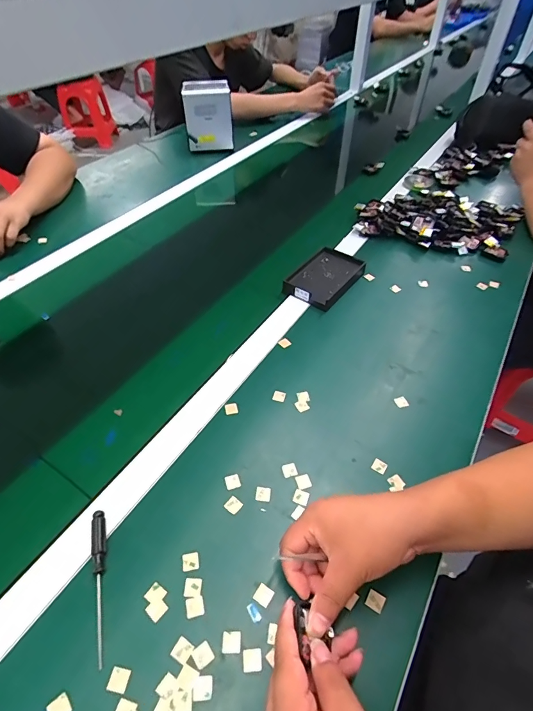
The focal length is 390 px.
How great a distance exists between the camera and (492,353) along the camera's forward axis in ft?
1.946

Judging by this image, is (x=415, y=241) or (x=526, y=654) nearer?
(x=526, y=654)

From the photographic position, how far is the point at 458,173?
1014mm

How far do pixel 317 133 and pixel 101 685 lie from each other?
5.388 feet

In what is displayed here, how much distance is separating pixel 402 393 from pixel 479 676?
305mm

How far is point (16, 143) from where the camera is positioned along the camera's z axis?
88.7 centimetres

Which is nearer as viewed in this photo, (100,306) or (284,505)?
(284,505)

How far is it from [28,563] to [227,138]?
1069 mm

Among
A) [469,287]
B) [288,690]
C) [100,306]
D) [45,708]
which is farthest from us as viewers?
[100,306]

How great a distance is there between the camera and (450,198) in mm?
846

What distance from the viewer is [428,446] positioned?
1.598ft

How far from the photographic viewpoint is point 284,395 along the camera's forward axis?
531mm

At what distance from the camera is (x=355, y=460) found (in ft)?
1.539

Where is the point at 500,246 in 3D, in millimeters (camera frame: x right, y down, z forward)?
(466, -218, 782)

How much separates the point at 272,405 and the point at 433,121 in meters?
1.417

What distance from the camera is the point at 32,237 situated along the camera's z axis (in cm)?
81.0

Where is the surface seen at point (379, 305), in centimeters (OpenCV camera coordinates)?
(19.0, -8.3, 65.8)

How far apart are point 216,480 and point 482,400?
0.373 m

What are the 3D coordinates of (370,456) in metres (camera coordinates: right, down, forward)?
(0.126, 0.122, 0.474)

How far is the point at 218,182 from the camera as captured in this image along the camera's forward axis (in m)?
1.191

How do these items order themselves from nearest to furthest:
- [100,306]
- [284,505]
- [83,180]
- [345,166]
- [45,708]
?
[45,708] < [284,505] < [83,180] < [100,306] < [345,166]

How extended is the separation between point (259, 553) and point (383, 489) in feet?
0.516

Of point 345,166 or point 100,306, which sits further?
point 345,166
